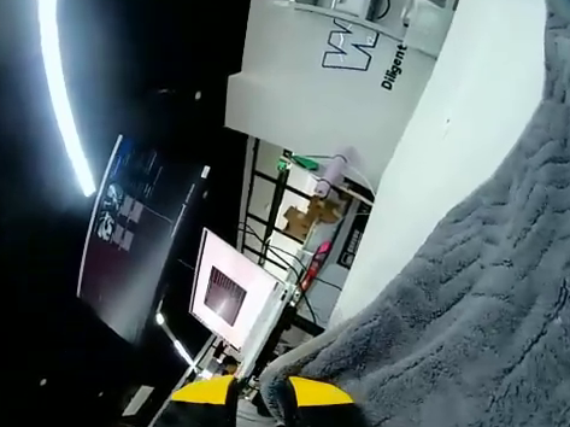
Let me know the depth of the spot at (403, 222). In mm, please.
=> Along the camera's viewing axis, the spot at (403, 222) is 427mm out.
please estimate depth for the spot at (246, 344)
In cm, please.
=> The distance between the lens and the spot at (246, 344) is 61.9cm.
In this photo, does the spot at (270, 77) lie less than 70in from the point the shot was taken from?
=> nope
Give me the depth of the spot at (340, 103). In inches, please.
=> The camera sees the spot at (340, 103) at a depth of 91.2in.
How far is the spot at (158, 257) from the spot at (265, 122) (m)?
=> The distance from the spot at (158, 257) to the spot at (265, 122) is 1.892m.
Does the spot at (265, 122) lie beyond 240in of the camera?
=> nope
